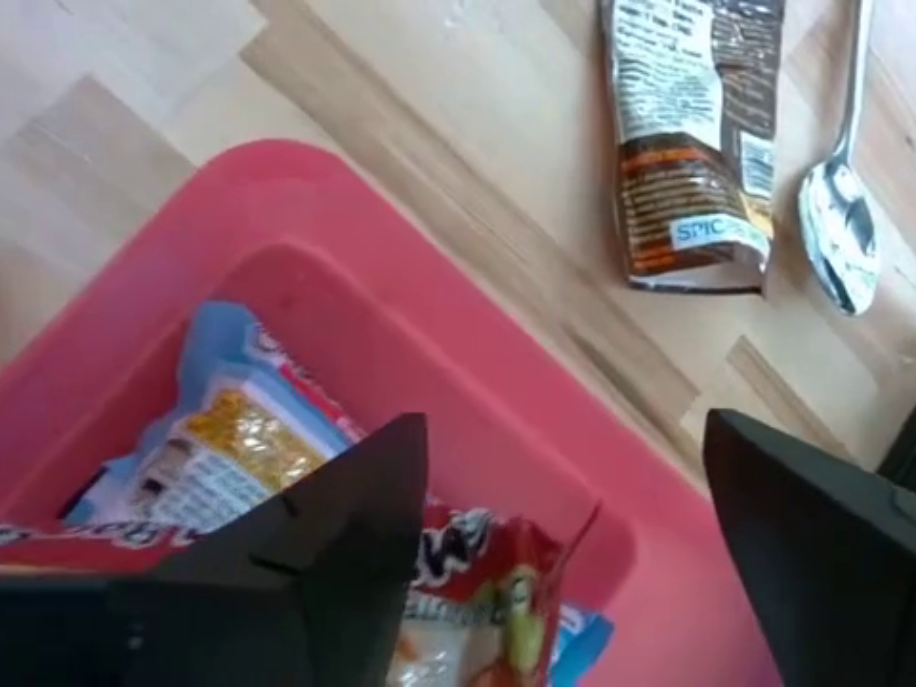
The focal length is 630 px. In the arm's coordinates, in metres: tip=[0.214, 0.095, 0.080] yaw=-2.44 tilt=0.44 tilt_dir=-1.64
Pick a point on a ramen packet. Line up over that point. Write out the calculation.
Ramen packet: at (691, 48)
Spot straight below the gripper: (460, 385)
Error right in the picture ≈ 0.084 m
Error up in the picture ≈ 0.116 m
Picture right, in the arm's axes = (cos(yaw), sin(yaw)) = (cos(-2.44), sin(-2.44)) = (-0.764, -0.645)
Picture up, in the arm's axes = (-sin(yaw), cos(yaw)) = (0.645, -0.764)
Move = error right × picture right + error up × picture up = 0.084 × (-0.764, -0.645) + 0.116 × (0.645, -0.764) = (0.011, -0.143) m
New position = tip + move = (0.214, 0.095) + (0.011, -0.143) = (0.225, -0.048) m
Distance to move = √(0.011² + (-0.143)²) = 0.143 m
Lined up before moving (within 0.02 m)? 0.143 ≥ 0.02, so no
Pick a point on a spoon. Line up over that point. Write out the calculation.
Spoon: at (836, 218)
Spot straight below the gripper: (460, 385)
Error right in the picture ≈ 0.145 m
Error up in the picture ≈ 0.059 m
Picture right, in the arm's axes = (cos(yaw), sin(yaw)) = (cos(-2.44), sin(-2.44)) = (-0.764, -0.645)
Picture up, in the arm's axes = (-sin(yaw), cos(yaw)) = (0.645, -0.764)
Move = error right × picture right + error up × picture up = 0.145 × (-0.764, -0.645) + 0.059 × (0.645, -0.764) = (-0.073, -0.139) m
New position = tip + move = (0.214, 0.095) + (-0.073, -0.139) = (0.141, -0.044) m
Distance to move = √((-0.073)² + (-0.139)²) = 0.157 m
Lined up before moving (within 0.02 m)? 0.157 ≥ 0.02, so no
